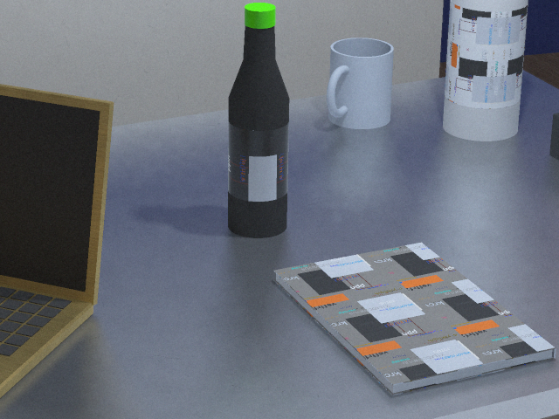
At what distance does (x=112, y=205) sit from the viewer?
173.7 cm

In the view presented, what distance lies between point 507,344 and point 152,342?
310 millimetres

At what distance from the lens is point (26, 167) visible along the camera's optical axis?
151.0 centimetres

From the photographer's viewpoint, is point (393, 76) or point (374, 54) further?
point (393, 76)

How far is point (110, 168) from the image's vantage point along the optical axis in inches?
71.96

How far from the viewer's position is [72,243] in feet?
4.936

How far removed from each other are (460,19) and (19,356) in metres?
0.715

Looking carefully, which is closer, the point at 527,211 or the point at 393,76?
the point at 527,211

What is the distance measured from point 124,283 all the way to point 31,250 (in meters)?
0.100

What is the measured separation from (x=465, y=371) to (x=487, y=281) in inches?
7.51

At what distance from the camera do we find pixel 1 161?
151.8 centimetres

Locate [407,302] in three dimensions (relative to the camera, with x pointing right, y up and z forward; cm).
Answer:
(11.7, -8.5, 152.1)

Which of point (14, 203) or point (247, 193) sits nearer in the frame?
point (14, 203)

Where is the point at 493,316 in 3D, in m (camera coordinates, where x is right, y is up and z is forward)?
(0.193, -0.096, 1.498)

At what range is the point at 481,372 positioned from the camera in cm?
142.3

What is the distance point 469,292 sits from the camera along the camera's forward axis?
1.541 metres

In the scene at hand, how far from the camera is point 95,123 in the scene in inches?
58.21

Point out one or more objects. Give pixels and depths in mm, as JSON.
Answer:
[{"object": "book", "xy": [411, 318], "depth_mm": 1493}]
